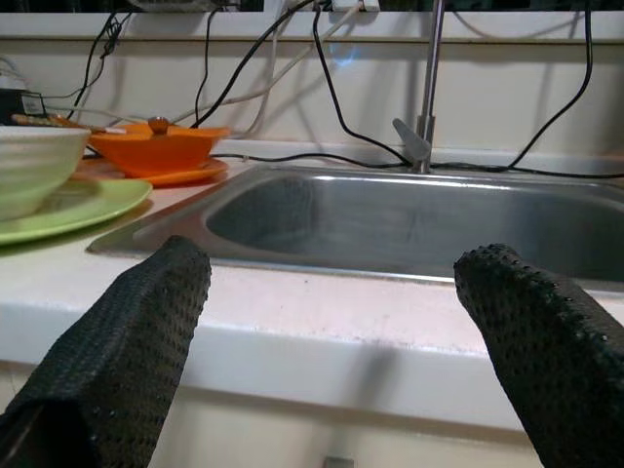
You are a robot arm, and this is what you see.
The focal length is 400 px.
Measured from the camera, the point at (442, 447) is 20.2cm away.
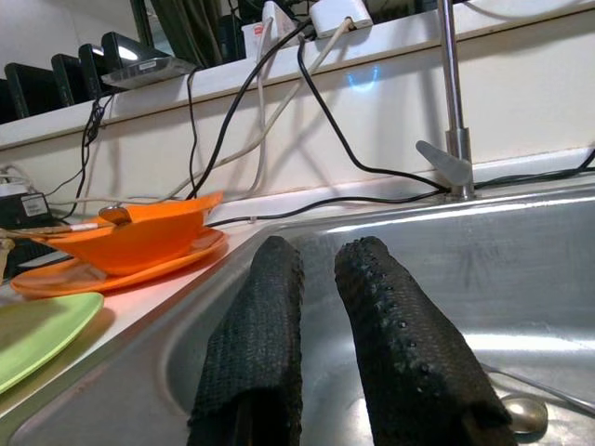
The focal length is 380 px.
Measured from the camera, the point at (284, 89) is 55.8cm away.
